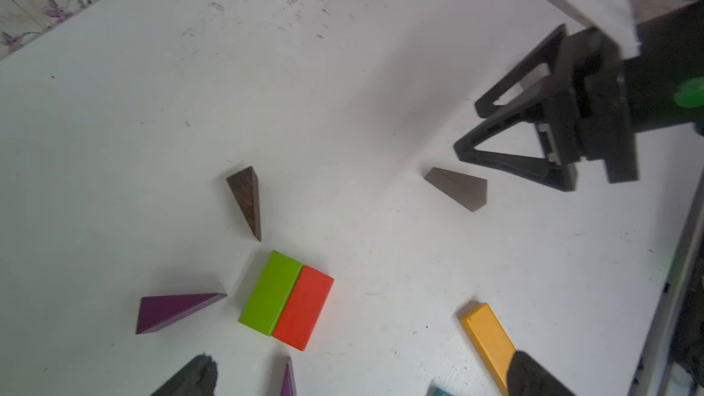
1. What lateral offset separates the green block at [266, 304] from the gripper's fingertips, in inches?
The left/right displacement of the green block at [266, 304] relative to the tool tip is 3.1 in to the left.
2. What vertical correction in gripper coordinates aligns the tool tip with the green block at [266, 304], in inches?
The up/down move of the end effector in its own frame that lines it up with the green block at [266, 304] is 3.8 in down.
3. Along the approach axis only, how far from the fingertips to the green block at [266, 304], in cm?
Along where the gripper points, the separation between its tips and the green block at [266, 304] is 12.1 cm.
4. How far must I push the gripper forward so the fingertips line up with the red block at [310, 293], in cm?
The forward distance from the fingertips along the tool axis to the red block at [310, 293] is 13.0 cm.
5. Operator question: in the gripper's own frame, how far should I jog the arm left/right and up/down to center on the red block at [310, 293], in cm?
The alignment correction needed for the red block at [310, 293] in the tool frame is 4.4 cm to the left and 9.3 cm down.
